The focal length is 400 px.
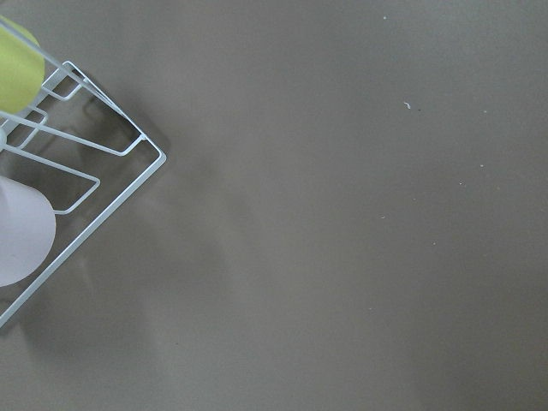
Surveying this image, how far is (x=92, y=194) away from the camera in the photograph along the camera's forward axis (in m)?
0.37

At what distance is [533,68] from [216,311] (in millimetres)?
363

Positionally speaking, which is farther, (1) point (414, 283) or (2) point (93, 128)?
(2) point (93, 128)

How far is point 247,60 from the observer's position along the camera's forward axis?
1.234 ft

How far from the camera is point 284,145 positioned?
1.202 ft

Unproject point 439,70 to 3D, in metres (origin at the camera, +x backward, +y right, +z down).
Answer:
(-0.366, 0.152, -0.126)

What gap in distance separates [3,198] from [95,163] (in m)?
0.13

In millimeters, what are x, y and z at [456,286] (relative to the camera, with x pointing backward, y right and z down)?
(-347, 159, 69)

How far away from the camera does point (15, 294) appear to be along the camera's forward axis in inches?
14.30

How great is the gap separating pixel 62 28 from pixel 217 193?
0.741 feet

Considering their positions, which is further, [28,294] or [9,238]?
[28,294]

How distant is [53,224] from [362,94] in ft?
0.92

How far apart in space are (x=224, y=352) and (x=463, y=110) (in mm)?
305

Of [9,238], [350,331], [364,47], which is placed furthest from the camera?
[364,47]

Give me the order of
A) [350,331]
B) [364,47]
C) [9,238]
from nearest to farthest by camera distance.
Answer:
[9,238] < [350,331] < [364,47]

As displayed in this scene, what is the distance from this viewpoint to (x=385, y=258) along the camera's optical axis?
352mm

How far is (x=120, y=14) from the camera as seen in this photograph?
0.39m

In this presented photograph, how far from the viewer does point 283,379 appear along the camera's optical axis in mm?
346

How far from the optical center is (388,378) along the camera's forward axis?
0.34 metres

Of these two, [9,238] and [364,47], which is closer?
[9,238]

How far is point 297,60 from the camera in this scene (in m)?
0.37

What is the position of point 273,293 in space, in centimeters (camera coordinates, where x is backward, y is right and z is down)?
(-35.4, -0.1, 7.6)

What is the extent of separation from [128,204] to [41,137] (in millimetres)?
106
